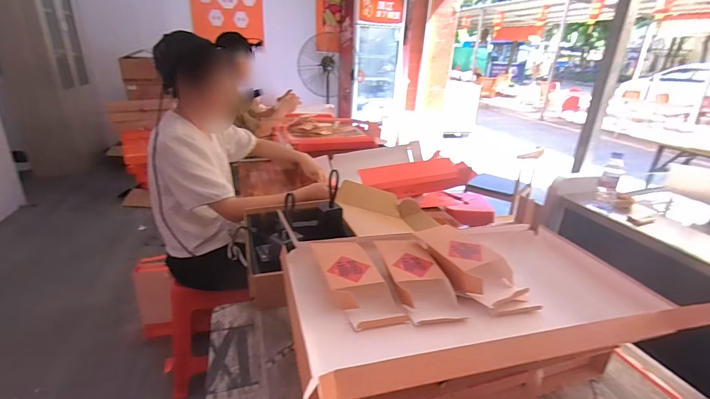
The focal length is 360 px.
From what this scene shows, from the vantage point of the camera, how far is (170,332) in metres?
1.36

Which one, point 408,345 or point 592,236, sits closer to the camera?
point 408,345

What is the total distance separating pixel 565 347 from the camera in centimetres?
46.1

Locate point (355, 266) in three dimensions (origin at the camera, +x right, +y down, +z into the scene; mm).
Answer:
(0, 106, 565)

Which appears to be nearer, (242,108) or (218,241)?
(218,241)

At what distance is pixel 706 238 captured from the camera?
99.4cm

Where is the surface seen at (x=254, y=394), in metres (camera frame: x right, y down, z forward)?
(-0.158, 0.307, 0.566)

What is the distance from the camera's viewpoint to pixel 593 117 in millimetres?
2292

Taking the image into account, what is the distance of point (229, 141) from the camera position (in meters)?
1.38

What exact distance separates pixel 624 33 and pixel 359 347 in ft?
8.24

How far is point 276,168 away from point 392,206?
0.81m

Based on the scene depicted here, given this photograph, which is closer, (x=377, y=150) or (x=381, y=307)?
(x=381, y=307)

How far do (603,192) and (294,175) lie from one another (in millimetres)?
1114

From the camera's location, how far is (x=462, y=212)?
2.13 m

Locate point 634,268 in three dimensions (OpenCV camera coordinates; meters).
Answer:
(0.877, 0.218, 1.132)

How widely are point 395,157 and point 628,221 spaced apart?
0.89 meters

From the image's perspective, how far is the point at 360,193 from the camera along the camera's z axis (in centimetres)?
119.4

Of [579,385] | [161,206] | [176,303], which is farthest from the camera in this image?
[176,303]

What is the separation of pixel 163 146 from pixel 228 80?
30.6cm

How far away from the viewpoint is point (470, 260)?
1.882ft

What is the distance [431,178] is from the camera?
127.5 centimetres

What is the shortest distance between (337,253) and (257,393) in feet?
0.82

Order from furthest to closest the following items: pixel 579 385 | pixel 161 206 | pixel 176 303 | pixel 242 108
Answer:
1. pixel 242 108
2. pixel 176 303
3. pixel 161 206
4. pixel 579 385
